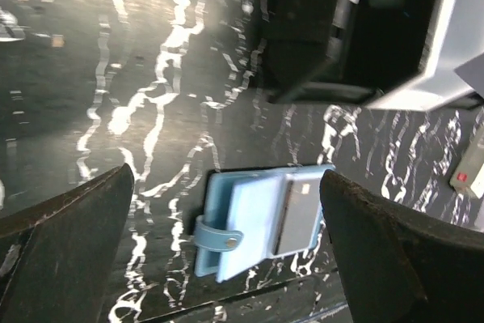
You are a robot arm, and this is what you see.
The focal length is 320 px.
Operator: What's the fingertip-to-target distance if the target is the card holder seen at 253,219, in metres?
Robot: 0.160
